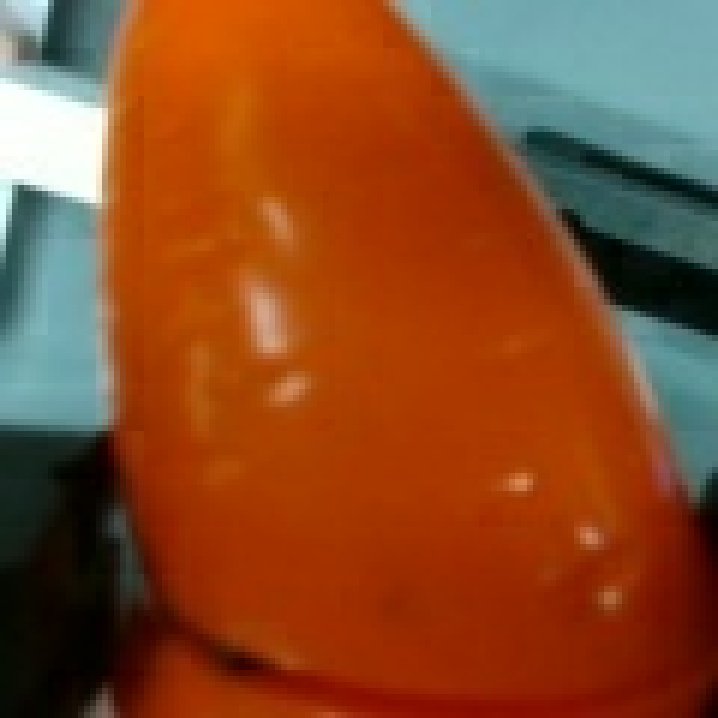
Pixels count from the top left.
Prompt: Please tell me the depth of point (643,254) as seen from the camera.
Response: 22.6 centimeters

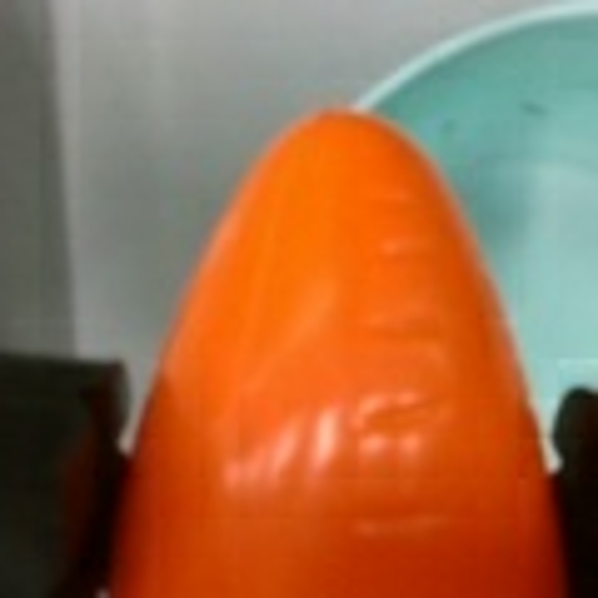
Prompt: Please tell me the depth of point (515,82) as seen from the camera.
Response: 15.3 centimeters

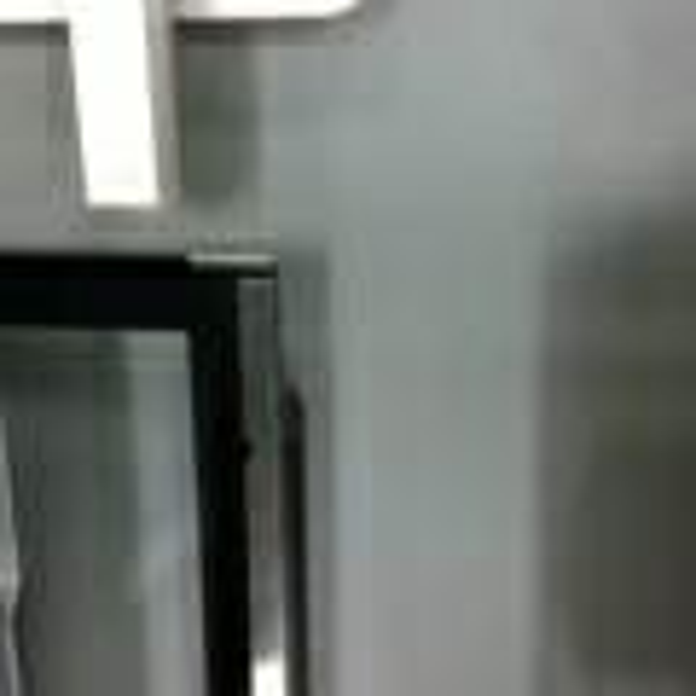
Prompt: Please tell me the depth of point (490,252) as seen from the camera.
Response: 31.9 centimeters

